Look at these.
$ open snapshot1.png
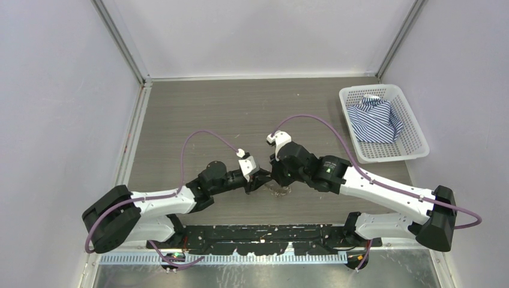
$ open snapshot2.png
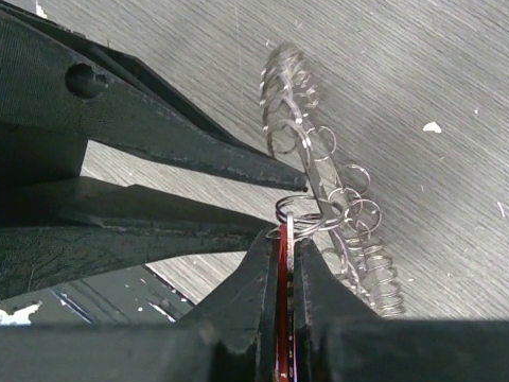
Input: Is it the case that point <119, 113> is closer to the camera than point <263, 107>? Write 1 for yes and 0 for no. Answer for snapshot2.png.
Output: 1
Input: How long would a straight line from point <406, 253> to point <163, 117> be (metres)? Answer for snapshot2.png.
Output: 0.211 m
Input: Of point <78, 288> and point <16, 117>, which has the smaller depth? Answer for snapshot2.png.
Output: point <16, 117>
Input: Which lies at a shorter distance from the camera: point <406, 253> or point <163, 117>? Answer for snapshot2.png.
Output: point <163, 117>
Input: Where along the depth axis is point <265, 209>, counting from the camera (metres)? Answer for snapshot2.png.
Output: 0.306 m
